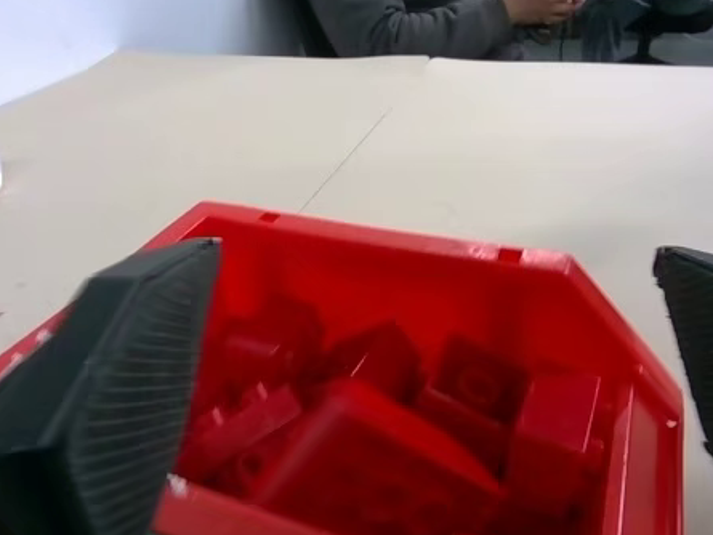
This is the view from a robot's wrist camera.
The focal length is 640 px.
**Let me know the depth of pixel <359, 210>. I need it in cm. Answer in a sentence.**
That's 40.2 cm.

**Let me know the depth of the red bricks at <378, 441>. I need it in cm. Answer in a sentence.**
That's 17.5 cm.

**Let me know the depth of pixel <284, 455>. I need it in cm. Answer in a sentence.**
That's 17.9 cm.

**Let me know the depth of pixel <494, 2>. I need it in cm. Answer in a sentence.**
That's 90.3 cm.

**Let me know the depth of pixel <290, 422>. I need it in cm. Answer in a sentence.**
That's 20.8 cm.

**Let me know the depth of pixel <281, 12>. I need it in cm. Answer in a sentence.**
That's 98.3 cm.

